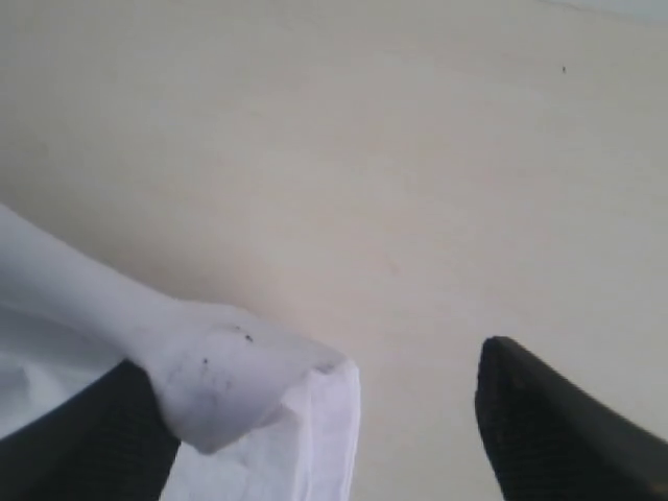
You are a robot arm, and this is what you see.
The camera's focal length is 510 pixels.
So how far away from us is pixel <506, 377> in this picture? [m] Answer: Approximately 0.103 m.
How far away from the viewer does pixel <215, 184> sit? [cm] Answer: Approximately 26.8 cm.
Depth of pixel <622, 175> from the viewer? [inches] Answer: Approximately 9.5 in.
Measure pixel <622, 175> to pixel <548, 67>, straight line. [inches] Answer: Approximately 2.6 in.
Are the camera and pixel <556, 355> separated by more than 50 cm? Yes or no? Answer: No.
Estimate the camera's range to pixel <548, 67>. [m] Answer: Approximately 0.260 m.
